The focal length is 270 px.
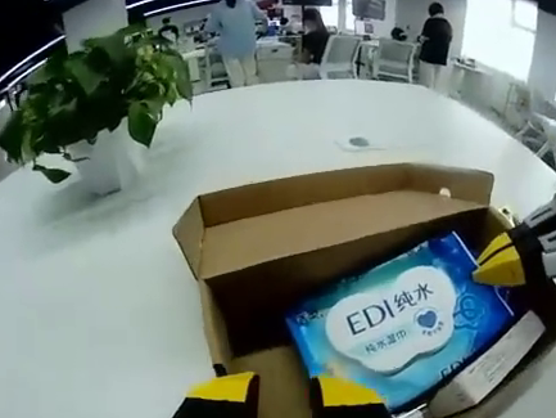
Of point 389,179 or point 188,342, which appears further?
point 389,179

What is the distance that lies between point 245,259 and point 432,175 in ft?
0.91

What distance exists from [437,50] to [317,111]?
3068mm

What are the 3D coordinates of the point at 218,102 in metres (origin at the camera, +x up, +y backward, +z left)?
(0.342, -0.798, 0.186)

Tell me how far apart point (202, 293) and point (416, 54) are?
3.51 metres

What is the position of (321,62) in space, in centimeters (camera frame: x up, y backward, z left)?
(131.4, -213.1, -36.8)

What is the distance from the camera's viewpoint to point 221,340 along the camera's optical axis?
0.512 feet

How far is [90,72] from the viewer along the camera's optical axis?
26.5 centimetres

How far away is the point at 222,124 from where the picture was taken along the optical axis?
639 mm

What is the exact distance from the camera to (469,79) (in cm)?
312.9

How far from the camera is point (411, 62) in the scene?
8.374 feet

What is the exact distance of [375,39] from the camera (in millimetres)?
2640

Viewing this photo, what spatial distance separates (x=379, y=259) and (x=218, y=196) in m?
0.19

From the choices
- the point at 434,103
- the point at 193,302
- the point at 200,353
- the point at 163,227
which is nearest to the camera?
the point at 200,353

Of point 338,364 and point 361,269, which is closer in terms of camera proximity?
point 338,364

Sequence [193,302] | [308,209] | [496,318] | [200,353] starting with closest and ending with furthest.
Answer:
1. [496,318]
2. [200,353]
3. [193,302]
4. [308,209]

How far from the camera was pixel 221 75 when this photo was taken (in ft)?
8.51

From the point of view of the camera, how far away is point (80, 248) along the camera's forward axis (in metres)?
0.34

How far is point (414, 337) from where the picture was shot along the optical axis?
0.16 meters

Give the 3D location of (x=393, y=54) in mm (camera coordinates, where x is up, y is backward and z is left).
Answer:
(1816, -2531, -1273)

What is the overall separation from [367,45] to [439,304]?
3468 mm

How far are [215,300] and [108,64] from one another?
352mm

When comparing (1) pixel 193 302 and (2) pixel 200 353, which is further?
(1) pixel 193 302
